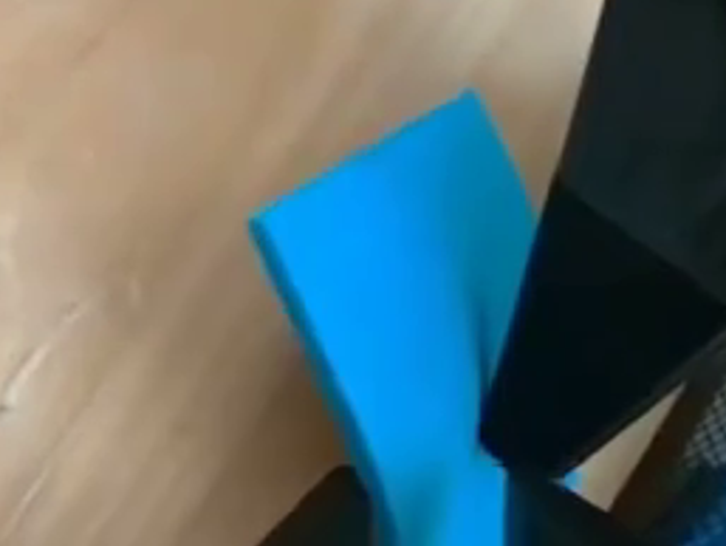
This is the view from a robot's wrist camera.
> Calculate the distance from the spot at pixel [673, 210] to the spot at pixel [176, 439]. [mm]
67
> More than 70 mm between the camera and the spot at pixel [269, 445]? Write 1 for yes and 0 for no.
1
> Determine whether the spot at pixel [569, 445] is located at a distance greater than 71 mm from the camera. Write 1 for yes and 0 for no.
1
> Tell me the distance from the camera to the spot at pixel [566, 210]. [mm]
115
